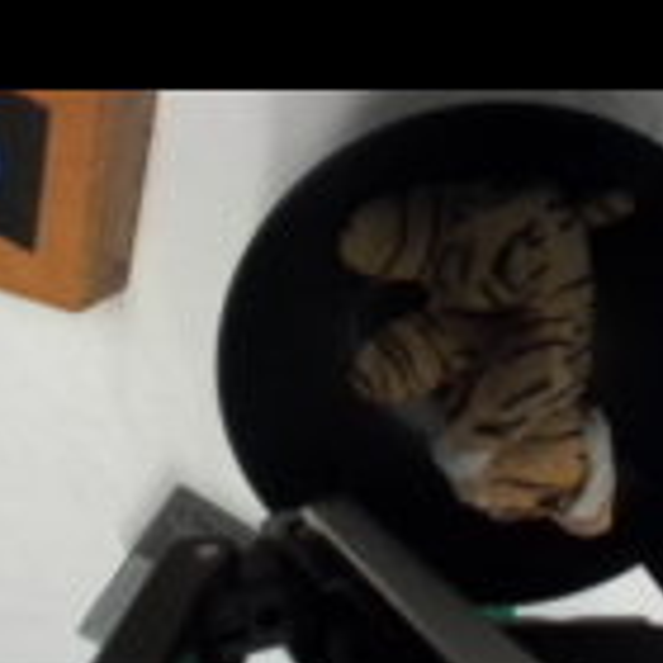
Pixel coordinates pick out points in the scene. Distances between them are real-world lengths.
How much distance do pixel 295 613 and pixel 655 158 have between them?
15.0cm

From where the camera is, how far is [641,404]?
21.1 centimetres

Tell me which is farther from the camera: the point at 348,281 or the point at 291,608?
the point at 348,281

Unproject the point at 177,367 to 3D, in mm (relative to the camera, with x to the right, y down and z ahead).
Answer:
(-68, 16, 260)

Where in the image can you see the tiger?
(485, 357)

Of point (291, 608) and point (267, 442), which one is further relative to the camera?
point (267, 442)

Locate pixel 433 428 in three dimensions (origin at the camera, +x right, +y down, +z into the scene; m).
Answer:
(0.045, 0.043, 0.247)

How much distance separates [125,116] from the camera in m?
0.212

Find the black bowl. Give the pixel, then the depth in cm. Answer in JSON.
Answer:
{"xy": [267, 333], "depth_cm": 20.6}

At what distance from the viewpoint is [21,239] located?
21.4 cm

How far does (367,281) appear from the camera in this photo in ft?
0.765

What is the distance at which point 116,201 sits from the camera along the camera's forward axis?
0.733 feet

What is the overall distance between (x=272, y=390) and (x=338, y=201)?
72mm

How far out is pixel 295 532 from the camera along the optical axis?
0.107 m

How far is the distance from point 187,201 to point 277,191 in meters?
0.037

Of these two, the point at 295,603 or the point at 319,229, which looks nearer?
the point at 295,603

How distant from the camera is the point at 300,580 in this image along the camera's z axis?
0.328ft

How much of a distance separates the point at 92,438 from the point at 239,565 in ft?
0.647

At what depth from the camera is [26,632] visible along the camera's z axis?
318 mm
